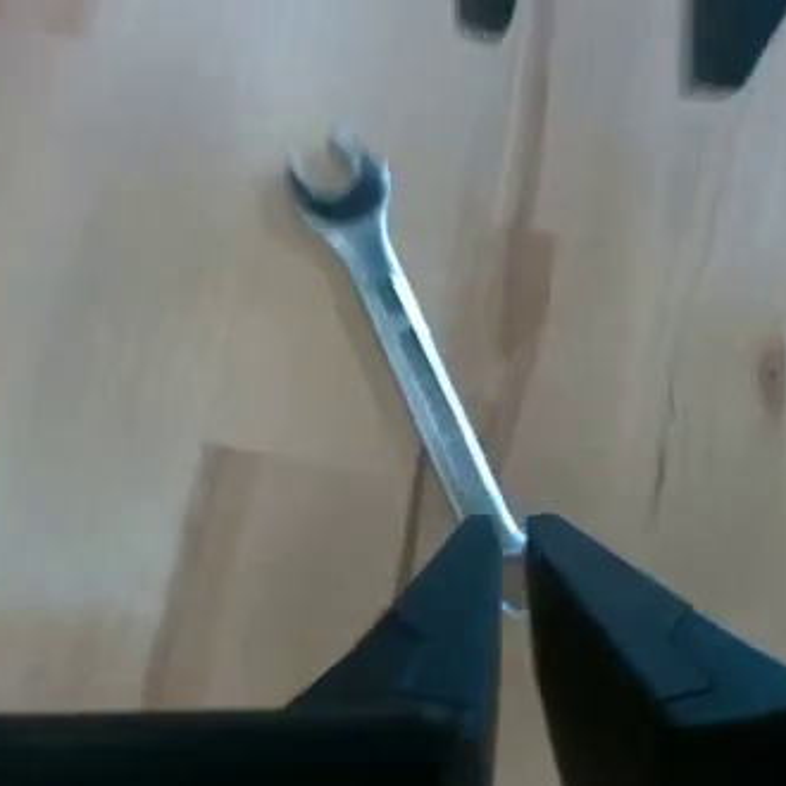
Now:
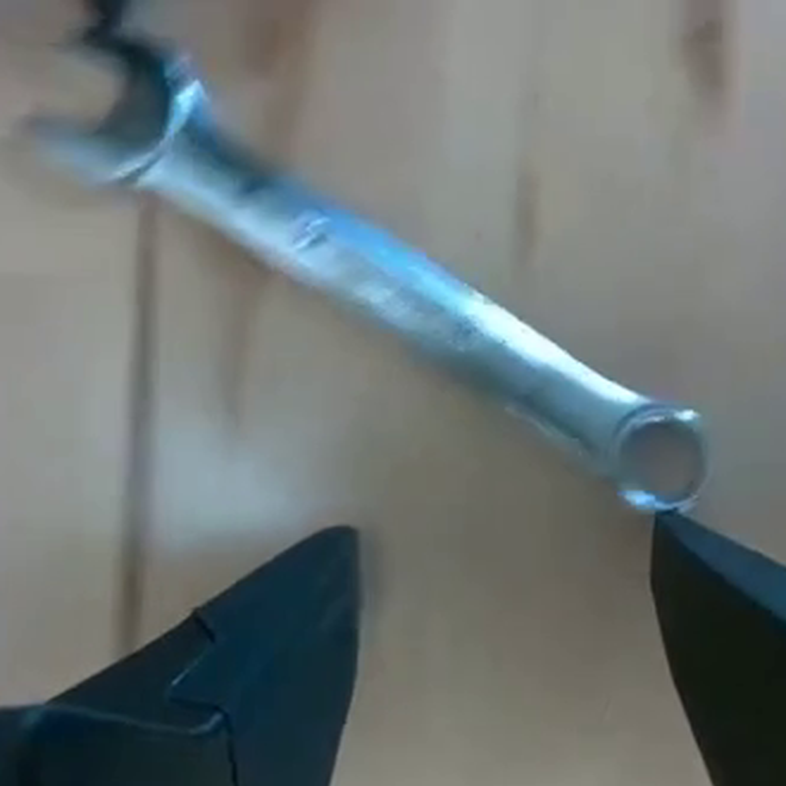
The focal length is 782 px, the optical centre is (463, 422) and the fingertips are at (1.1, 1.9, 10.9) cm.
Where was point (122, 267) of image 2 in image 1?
[405, 483]
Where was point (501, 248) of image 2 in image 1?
[643, 496]
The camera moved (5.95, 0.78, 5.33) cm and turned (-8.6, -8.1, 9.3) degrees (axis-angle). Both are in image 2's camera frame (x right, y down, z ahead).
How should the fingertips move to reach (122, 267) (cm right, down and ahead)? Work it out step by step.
In image 1: (405, 483)
Lens distortion: small
With the camera's turn undone = (405, 483) rotated by (8.6, 8.1, -9.3) degrees = (517, 365)
Disparity in x = 517 − 122 = 395 px
Pixels from centre = 517 − 463 = 54 px
Depth = (focal length × move right − pixels from centre × move ahead) ÷ disparity = (782 × 5.95 − 54 × 5.33) ÷ 395 = (4652.9 − 287.82) ÷ 395 = 4365.08 ÷ 395 = 11.1 cm
Right of the camera = (x − centre x) × depth ÷ focal length = (122 − 463) × 11.1 ÷ 782 = -4.8 cm
Down from the camera = (y − centre y) × depth ÷ focal length = (267 − 422) × 11.1 ÷ 782 = -2.2 cm
From the fingertips = (right, down, depth) − fingertips = (-4.8, -2.2, 11.1) − (1.1, 1.9, 10.9) = (-5.9, -4.1, 0.2) cm
Would the fingertips close on that exact spot? no
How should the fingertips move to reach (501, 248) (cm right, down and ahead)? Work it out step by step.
In image 1: (643, 496)
Lens distortion: small
With the camera's turn undone = (643, 496) rotated by (8.6, 8.1, -9.3) degrees = (764, 339)
Disparity in x = 764 − 501 = 263 px
Pixels from centre = 764 − 463 = 301 px
Depth = (focal length × move right − pixels from centre × move ahead) ÷ disparity = (782 × 5.95 − 301 × 5.33) ÷ 263 = (4652.9 − 1604.33) ÷ 263 = 3048.57 ÷ 263 = 11.6 cm
Right of the camera = (x − centre x) × depth ÷ focal length = (501 − 463) × 11.6 ÷ 782 = 0.6 cm
Down from the camera = (y − centre y) × depth ÷ focal length = (248 − 422) × 11.6 ÷ 782 = -2.6 cm
From the fingertips = (right, down, depth) − fingertips = (0.6, -2.6, 11.6) − (1.1, 1.9, 10.9) = (-0.5, -4.5, 0.7) cm
Would the fingertips close on that exact spot? no
